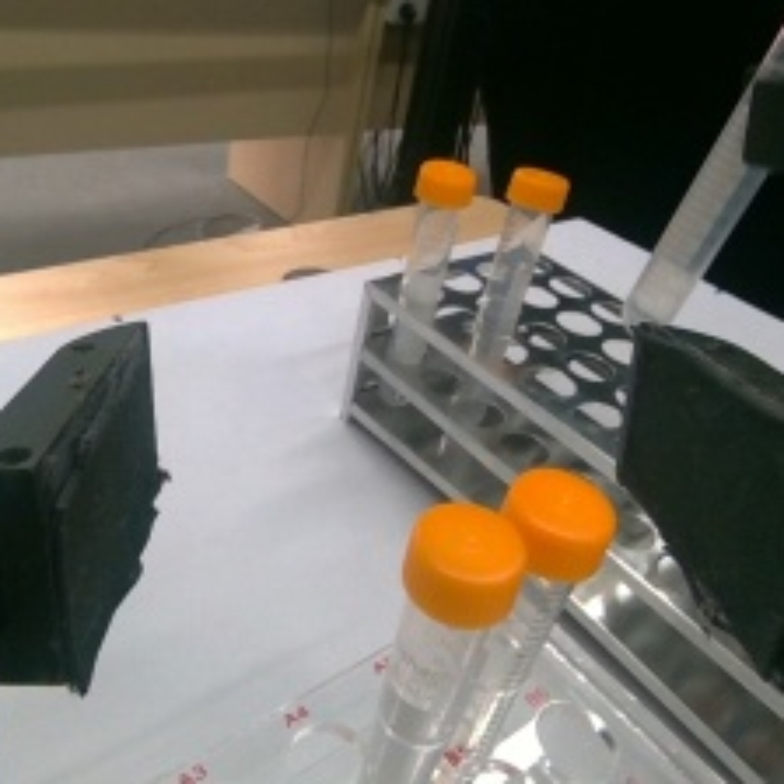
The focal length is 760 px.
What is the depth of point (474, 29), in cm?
142.9
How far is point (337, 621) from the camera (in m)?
0.263
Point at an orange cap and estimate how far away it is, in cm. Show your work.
Location: (463, 554)
Endpoints: (449, 625), (479, 506)
Span in pixels = sqrt((479 - 449)^2 + (625 - 506)^2) = 123 px
True span ≈ 2.2 cm
Depth = focal length * true span / span in pixels = 760 * 2.2 / 123 = 13.6 cm
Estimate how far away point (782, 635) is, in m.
0.073
